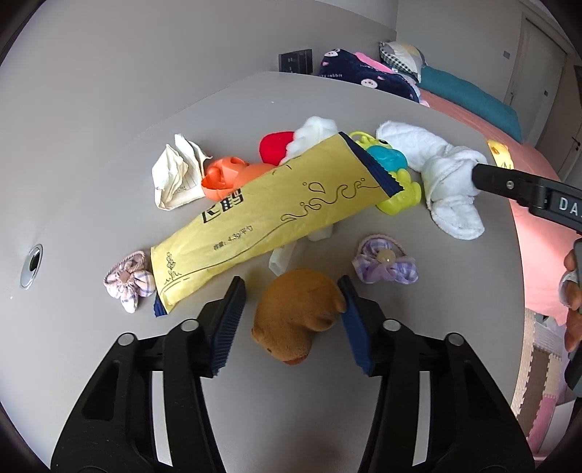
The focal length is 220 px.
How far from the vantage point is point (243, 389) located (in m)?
0.091

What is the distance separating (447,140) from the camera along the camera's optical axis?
0.805 ft

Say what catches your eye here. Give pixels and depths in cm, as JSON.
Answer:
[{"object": "brown plush toy", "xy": [298, 313], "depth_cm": 9.1}, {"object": "grey table", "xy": [109, 164], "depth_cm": 21.8}, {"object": "orange toy", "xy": [226, 178], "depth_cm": 15.8}, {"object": "crumpled paper", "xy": [178, 175], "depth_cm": 15.6}, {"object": "long yellow wrapper", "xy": [269, 215], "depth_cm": 9.7}]

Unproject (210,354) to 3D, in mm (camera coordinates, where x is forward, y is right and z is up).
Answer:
(65, -28, -41)

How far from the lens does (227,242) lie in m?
0.098

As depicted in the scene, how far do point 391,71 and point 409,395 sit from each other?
2.578 ft

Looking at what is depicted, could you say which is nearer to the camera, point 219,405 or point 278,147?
point 219,405

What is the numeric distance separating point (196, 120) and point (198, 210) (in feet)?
0.603

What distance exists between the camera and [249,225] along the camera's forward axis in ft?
0.321

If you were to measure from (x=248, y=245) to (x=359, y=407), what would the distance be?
0.099 meters

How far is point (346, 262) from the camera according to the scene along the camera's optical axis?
0.444 feet

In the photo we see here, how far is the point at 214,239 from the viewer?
100 millimetres

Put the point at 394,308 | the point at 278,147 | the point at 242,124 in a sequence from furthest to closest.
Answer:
the point at 242,124 → the point at 278,147 → the point at 394,308

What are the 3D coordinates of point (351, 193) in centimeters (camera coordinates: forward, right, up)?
(9.3, 2.5, 1.7)

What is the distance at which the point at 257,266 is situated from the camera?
0.439 feet

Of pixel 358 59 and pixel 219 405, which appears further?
pixel 358 59

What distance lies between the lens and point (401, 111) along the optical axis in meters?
0.292

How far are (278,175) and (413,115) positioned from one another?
314mm
